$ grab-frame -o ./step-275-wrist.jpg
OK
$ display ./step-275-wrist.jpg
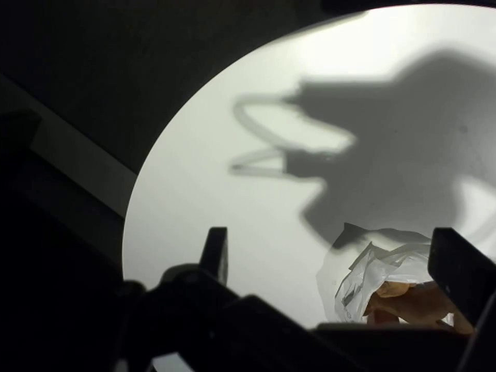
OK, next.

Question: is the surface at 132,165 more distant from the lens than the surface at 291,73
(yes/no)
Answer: Yes

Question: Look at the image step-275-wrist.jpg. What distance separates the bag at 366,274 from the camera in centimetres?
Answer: Around 58.4 centimeters

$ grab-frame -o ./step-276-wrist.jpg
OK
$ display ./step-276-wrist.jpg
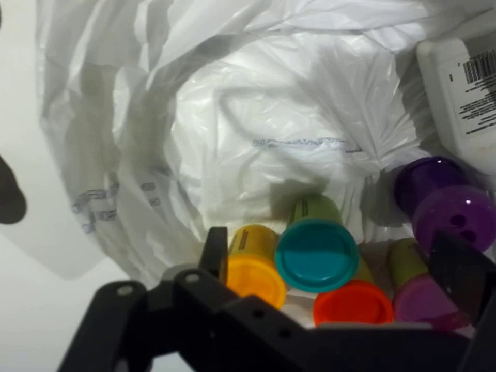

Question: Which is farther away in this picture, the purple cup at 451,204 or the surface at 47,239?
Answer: The surface at 47,239

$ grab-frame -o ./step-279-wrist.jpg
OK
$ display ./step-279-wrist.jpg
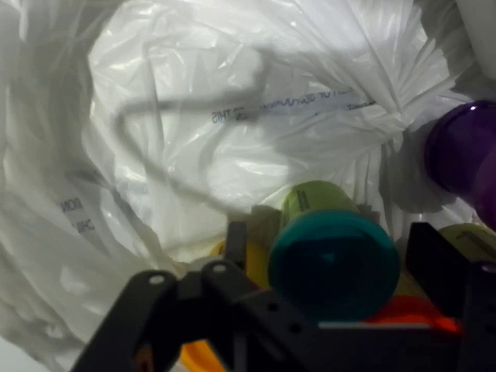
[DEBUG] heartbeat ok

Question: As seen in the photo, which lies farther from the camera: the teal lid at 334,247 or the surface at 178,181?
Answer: The surface at 178,181

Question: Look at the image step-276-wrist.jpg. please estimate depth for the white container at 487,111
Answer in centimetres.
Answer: Around 20.0 centimeters

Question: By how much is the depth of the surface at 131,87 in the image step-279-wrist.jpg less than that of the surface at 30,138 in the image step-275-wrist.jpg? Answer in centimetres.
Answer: 147.5 centimeters

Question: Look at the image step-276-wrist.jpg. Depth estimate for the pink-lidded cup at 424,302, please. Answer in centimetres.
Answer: Around 23.5 centimeters

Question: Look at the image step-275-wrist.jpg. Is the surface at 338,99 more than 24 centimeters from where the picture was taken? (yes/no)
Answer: Yes

